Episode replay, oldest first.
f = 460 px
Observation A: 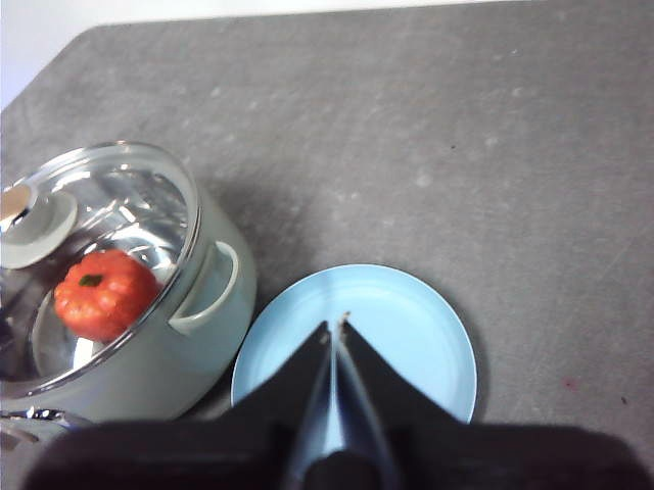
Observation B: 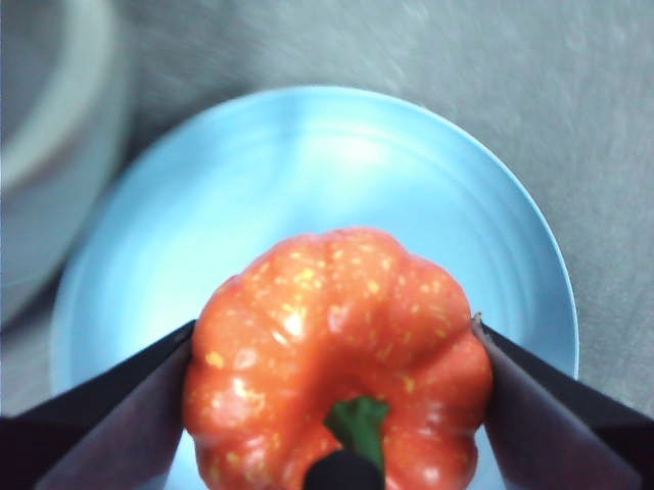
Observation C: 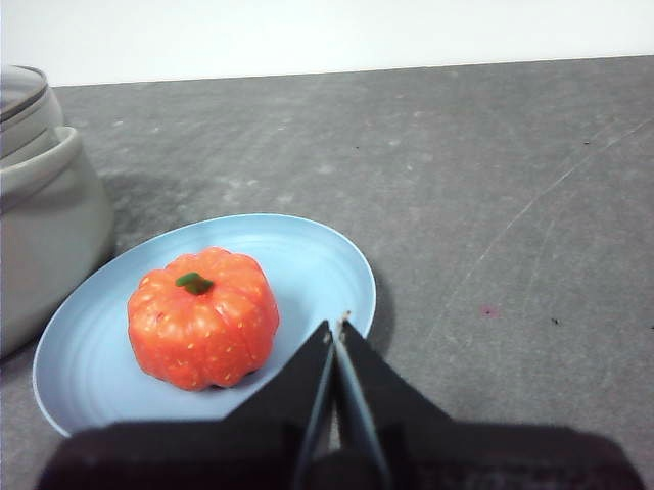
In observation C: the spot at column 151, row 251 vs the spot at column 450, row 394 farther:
The spot at column 151, row 251
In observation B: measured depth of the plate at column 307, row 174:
21.7 centimetres
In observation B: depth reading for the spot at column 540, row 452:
9.4 centimetres
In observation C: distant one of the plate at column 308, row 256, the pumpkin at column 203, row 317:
The plate
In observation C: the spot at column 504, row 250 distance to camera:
32.8 centimetres
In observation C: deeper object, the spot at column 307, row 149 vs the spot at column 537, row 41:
The spot at column 537, row 41
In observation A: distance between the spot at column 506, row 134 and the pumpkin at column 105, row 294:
42.5 centimetres
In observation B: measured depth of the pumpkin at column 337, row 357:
9.6 centimetres
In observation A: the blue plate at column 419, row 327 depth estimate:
39.8 centimetres
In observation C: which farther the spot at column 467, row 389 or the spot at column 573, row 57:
The spot at column 573, row 57
